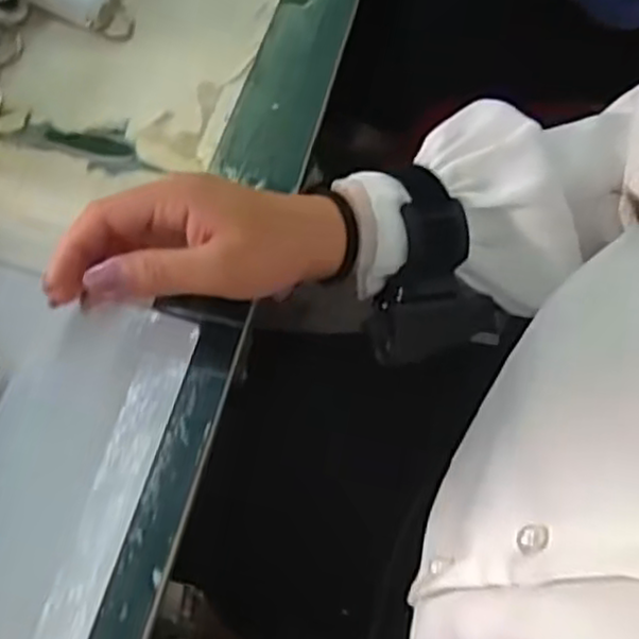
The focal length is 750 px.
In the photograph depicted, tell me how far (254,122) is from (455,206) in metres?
0.138

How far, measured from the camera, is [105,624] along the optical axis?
33.9 centimetres

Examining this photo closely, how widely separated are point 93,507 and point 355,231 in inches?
6.94

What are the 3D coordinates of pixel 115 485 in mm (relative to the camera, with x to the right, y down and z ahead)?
(-95, 73, 358)

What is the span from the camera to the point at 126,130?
0.431 meters

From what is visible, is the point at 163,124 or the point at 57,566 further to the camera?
the point at 163,124

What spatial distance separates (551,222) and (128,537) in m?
0.250

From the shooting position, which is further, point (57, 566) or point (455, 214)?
point (455, 214)

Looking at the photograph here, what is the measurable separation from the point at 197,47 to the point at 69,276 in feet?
0.650

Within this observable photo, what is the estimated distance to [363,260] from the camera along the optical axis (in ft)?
1.252

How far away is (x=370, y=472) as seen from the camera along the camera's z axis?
56.3 centimetres

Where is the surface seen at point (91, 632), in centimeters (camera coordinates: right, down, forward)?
(-9.7, 12.7, 33.7)

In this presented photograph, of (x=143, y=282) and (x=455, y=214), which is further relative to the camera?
(x=455, y=214)

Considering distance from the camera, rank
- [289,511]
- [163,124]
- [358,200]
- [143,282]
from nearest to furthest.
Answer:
[143,282] < [358,200] < [163,124] < [289,511]

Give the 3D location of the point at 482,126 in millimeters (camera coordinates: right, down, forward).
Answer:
(87, -105, 400)

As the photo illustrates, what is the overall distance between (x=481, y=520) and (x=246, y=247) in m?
0.146

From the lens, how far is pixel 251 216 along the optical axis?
34.5 cm

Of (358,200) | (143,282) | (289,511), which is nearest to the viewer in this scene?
(143,282)

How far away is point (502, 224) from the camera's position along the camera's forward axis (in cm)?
38.9

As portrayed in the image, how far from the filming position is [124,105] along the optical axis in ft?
1.423

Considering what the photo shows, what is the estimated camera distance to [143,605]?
1.132ft

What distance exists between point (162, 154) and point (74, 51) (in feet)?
0.324

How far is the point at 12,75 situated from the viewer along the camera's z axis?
1.423 ft
